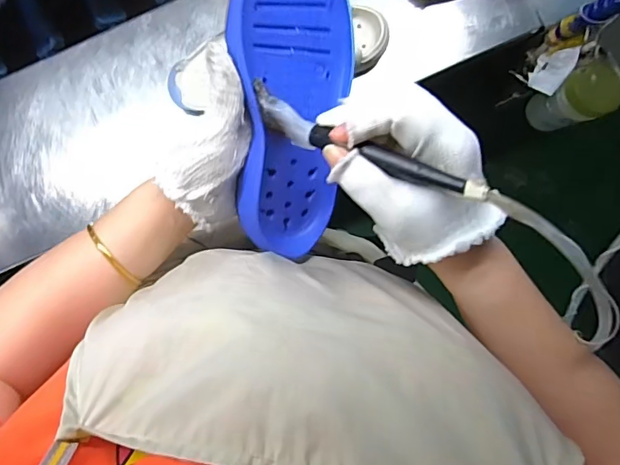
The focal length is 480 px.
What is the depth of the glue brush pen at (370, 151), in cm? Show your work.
Edge pixels: (254, 91), (486, 199)
Real size across the line of sight ≈ 15.7 cm
Size in the image = √((486 - 254)² + (199 - 91)²) = 256 px
Distance from the camera = focal length · real size / size in the image = 480 · 15.7 / 256 = 29.4 cm
